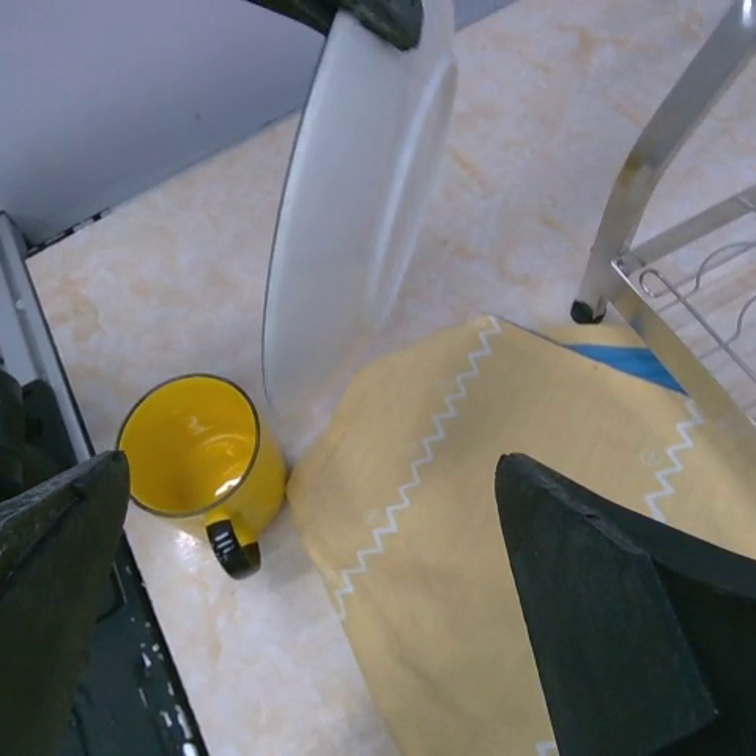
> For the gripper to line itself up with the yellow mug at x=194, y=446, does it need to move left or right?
Left
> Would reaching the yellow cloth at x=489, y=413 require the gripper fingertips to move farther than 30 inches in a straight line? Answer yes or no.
No
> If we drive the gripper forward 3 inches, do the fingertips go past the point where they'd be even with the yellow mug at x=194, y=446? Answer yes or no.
No
